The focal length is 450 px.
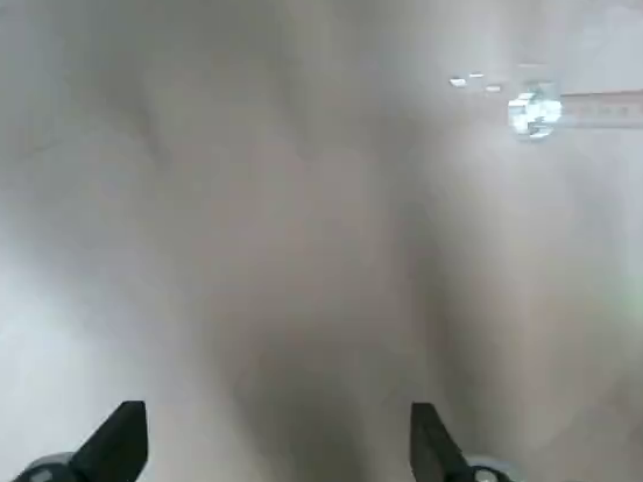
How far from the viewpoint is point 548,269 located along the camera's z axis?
53.0 cm

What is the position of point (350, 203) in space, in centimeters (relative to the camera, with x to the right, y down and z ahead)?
(2.5, -3.3, 40.3)

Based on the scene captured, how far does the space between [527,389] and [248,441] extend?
0.365 metres

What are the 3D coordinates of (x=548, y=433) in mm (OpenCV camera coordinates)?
(315, 268, 622)

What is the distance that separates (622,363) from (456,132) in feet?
1.529

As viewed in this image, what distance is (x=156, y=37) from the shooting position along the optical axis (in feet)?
1.014

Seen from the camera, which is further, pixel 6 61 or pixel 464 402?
pixel 464 402

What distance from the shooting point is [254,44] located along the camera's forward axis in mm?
336

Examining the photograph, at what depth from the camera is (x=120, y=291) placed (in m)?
0.342

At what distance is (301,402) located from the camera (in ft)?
1.438

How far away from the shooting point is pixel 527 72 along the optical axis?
0.443 metres

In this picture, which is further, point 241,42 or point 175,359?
point 175,359

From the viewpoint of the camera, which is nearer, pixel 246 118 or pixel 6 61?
pixel 6 61

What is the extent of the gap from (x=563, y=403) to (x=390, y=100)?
19.37 inches

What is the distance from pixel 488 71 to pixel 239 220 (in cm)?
26.7

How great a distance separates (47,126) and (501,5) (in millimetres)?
384

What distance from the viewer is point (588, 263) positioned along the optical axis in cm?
55.7

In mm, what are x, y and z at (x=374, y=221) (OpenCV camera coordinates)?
(48, -17, 418)

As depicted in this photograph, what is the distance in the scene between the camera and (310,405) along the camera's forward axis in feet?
1.457

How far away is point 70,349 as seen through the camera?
33.7 cm

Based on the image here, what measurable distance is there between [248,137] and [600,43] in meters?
0.376

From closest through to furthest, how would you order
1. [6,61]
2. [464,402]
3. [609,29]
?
[6,61], [609,29], [464,402]

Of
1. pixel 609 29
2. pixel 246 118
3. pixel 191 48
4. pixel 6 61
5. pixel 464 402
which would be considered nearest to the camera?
pixel 6 61
